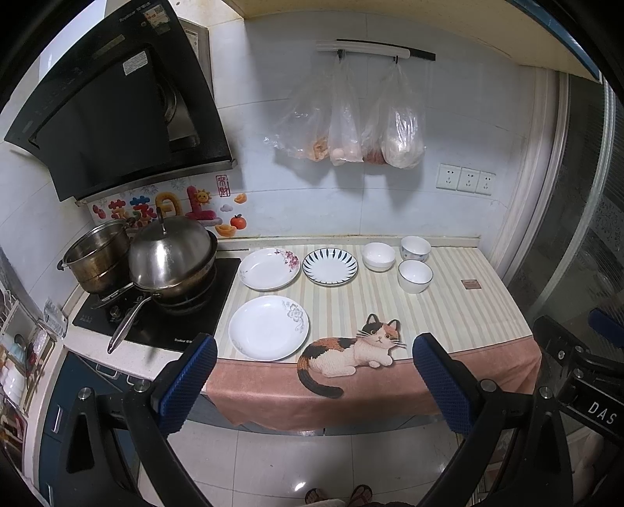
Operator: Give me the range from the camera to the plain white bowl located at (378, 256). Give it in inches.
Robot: 29.6 in from the camera.
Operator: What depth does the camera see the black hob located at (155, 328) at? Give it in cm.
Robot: About 57.6 cm from the camera.
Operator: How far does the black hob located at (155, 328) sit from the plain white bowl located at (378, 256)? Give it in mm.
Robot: roughly 735 mm
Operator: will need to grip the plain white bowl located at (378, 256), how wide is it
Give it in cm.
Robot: Probably around 10.9 cm.
